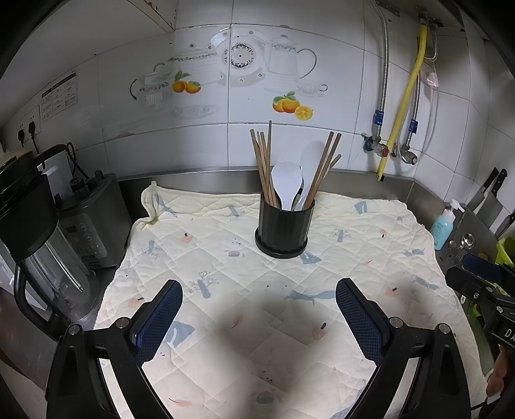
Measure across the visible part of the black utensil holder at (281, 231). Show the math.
Physical span ≈ 9.5 cm
Edges: (258, 223), (307, 231)
Apparent span = √((307 − 258)² + (231 − 223)²) = 50 px
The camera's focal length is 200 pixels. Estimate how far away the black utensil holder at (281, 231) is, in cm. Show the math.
Distance = focal length × physical span ÷ apparent span = 200 × 9.5 ÷ 50 = 38.0 cm
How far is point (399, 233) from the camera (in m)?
0.458
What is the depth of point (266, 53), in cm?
31.1
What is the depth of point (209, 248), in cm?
40.0
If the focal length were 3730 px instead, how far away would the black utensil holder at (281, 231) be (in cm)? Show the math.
Distance = focal length × physical span ÷ apparent span = 3730 × 9.5 ÷ 50 = 708.7 cm
